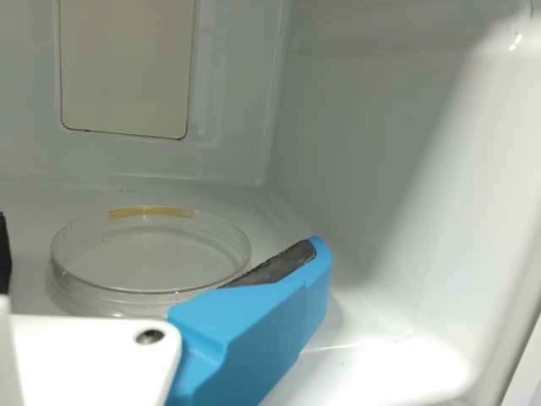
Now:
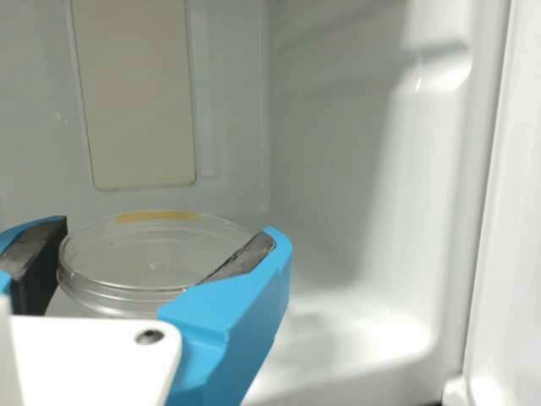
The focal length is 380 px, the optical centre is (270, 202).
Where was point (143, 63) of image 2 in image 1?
out of view
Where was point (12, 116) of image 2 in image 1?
out of view
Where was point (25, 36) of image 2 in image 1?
out of view
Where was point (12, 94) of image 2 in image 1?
out of view
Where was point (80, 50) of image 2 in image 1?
out of view
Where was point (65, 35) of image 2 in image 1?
out of view
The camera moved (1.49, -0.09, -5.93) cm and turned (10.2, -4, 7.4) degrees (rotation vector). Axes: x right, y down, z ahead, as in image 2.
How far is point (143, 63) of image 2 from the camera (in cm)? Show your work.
Match in image 1: out of view, so can't triangulate
Depth ~ 36.1 cm
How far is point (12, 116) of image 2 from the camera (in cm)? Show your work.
Match in image 1: out of view, so can't triangulate
Depth ~ 34.8 cm
